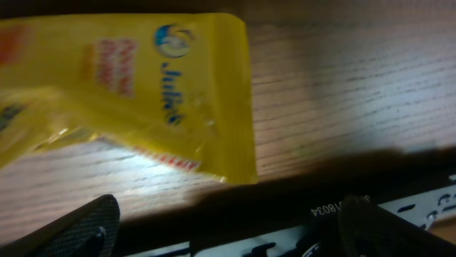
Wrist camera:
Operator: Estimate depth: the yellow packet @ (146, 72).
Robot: 2.8 in or so.
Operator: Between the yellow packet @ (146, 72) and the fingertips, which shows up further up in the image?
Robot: In the image, the yellow packet @ (146, 72) appears further up.
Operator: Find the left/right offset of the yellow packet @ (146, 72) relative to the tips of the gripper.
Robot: Probably 1.0 in to the left.
